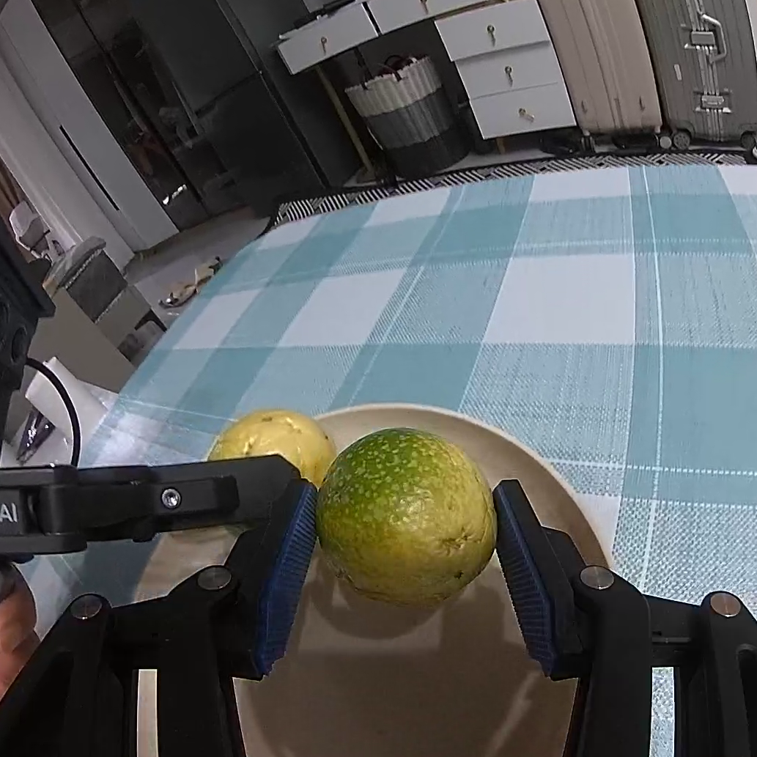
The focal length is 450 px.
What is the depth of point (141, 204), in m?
2.421
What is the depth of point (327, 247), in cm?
38.1
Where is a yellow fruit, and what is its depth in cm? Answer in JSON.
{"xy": [273, 437], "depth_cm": 14.3}
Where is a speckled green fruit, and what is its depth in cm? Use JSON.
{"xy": [405, 517], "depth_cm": 10.0}
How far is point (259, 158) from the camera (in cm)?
175.3
